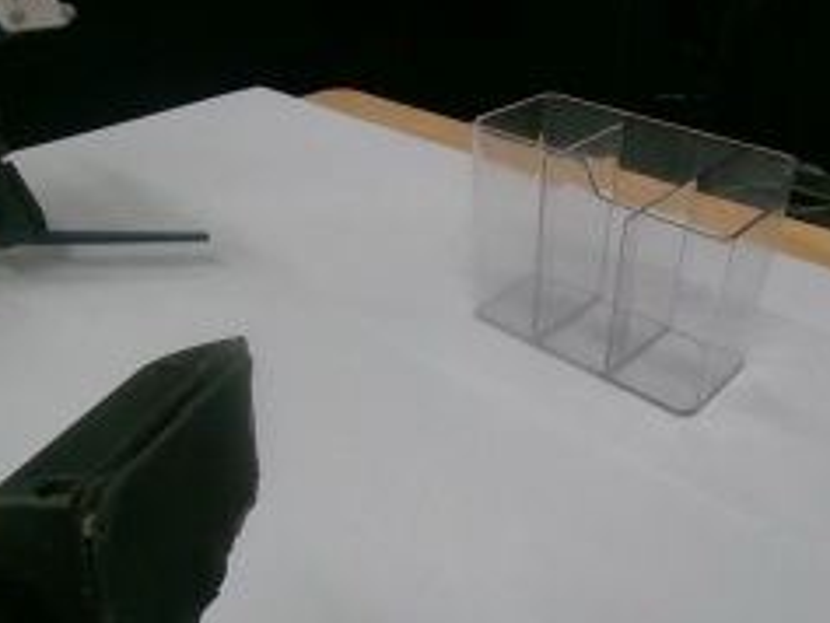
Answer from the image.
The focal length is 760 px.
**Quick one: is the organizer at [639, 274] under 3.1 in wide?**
No

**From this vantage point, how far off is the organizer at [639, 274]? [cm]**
31 cm

